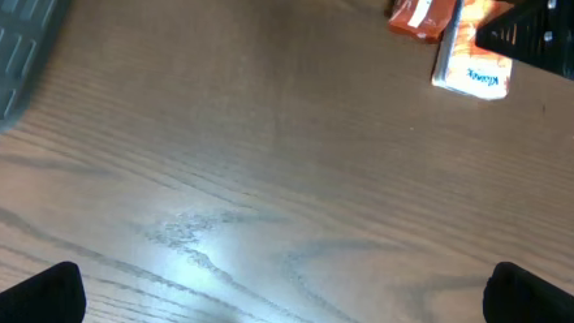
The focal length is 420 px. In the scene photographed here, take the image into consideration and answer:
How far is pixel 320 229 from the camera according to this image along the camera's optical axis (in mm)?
359

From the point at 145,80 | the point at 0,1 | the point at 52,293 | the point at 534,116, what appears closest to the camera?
the point at 52,293

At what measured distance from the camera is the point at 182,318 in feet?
1.173

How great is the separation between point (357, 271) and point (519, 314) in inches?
11.35

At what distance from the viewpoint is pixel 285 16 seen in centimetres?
34.3

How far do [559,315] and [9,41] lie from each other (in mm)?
301

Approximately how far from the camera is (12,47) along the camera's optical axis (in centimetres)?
26.1

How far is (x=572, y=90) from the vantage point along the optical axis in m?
0.365

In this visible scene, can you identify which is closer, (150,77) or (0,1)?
(0,1)

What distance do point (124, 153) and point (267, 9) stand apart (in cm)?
16.6

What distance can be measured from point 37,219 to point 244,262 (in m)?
0.172

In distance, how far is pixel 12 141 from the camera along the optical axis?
0.336 m

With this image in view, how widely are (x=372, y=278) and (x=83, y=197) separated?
0.250 m

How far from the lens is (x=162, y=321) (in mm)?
356

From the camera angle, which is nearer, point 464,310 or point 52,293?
point 52,293

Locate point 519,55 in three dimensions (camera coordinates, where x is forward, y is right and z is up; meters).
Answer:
(0.284, 0.158, 0.072)

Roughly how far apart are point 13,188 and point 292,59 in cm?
25.0

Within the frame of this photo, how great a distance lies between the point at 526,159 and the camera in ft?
1.204

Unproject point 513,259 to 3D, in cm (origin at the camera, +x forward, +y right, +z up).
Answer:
(37.4, 19.7, -8.5)

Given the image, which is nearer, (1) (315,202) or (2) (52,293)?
(2) (52,293)

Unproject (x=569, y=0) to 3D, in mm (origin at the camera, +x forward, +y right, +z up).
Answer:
(250, 171, 97)

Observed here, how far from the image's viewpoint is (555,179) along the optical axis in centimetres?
37.0

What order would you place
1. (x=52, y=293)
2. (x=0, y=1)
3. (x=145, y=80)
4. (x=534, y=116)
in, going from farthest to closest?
(x=534, y=116)
(x=145, y=80)
(x=0, y=1)
(x=52, y=293)
